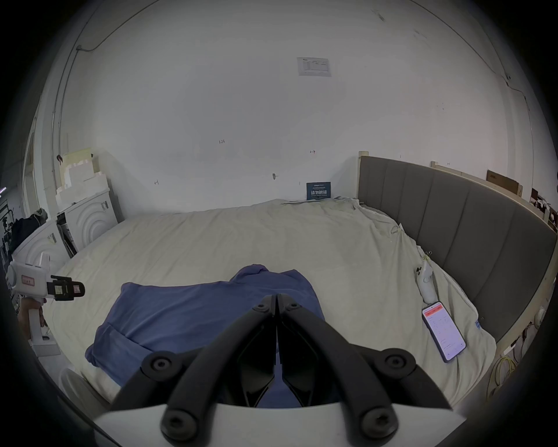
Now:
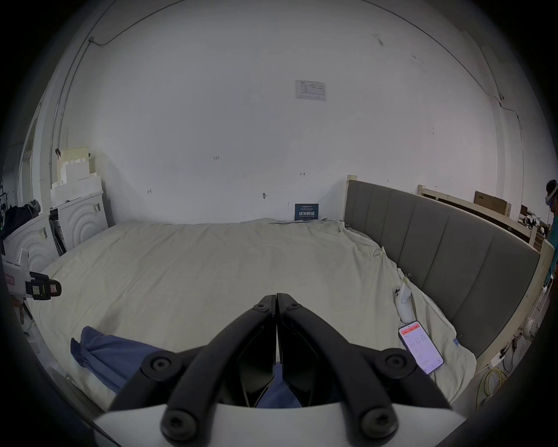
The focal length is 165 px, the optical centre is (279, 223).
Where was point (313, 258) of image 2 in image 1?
[329, 237]
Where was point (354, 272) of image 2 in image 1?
[373, 250]
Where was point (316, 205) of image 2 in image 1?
[329, 183]
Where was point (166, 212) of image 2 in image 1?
[175, 201]
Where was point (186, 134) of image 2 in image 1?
[188, 121]
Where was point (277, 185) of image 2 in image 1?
[287, 165]
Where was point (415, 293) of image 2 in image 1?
[437, 272]
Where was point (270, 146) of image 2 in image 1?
[276, 126]
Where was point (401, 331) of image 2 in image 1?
[424, 312]
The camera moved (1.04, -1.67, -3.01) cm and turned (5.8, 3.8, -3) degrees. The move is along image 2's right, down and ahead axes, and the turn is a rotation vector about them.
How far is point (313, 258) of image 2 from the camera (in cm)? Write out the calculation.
In image 1: (329, 237)
Lens distortion: small
Without the rotation = (329, 237) rotated by (-5.8, -3.8, 3) degrees = (317, 256)
Disparity in x = 317 - 313 = 4 px, too small to triangulate
Depth by eye: about 65.2 cm
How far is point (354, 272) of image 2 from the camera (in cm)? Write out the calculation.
In image 1: (373, 250)
Lens distortion: too large to triangulate
Depth by eye: about 54.2 cm
